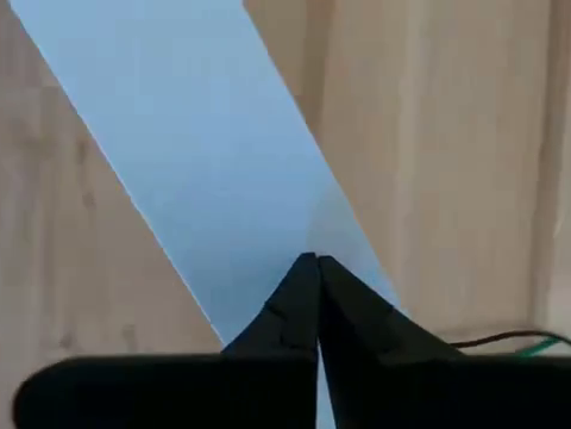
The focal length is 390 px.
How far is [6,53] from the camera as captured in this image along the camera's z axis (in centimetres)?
11.2

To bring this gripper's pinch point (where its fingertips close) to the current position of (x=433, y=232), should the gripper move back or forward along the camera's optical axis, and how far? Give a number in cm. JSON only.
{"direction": "forward", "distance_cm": 3.3}

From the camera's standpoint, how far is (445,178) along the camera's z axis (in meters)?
0.140

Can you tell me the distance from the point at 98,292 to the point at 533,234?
160mm

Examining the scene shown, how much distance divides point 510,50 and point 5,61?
0.168m

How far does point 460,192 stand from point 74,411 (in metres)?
0.138

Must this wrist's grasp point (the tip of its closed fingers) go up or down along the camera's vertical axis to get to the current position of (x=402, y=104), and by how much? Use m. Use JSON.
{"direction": "up", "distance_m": 0.057}

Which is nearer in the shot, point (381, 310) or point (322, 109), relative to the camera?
point (381, 310)

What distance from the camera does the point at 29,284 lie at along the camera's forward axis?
4.70 inches

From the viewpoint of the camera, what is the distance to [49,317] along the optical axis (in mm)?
122

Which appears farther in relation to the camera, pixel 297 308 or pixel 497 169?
pixel 497 169

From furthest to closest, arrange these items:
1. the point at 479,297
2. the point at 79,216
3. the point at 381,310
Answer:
the point at 479,297 → the point at 79,216 → the point at 381,310

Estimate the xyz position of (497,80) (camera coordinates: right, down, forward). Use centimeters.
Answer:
(7.8, -4.9, 14.0)

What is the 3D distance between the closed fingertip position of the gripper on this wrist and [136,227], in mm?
62

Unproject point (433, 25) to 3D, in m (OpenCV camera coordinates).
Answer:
(0.052, -0.066, 0.134)

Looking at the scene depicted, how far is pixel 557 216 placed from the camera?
151mm

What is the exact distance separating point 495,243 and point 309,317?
108mm

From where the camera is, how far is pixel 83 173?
119 mm

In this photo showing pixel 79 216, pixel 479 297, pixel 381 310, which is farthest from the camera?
pixel 479 297

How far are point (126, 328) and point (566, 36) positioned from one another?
19.0cm

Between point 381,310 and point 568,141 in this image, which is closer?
point 381,310

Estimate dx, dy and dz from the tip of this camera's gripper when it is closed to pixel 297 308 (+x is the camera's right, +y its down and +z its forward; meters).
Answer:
(-0.008, -0.001, -0.035)

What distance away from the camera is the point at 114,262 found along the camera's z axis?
12.3 centimetres

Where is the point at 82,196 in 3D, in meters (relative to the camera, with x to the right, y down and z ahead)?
(-0.063, -0.006, 0.120)

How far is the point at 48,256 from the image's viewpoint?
12.0cm

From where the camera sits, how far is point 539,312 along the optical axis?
0.154m

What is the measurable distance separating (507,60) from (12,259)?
0.594 feet
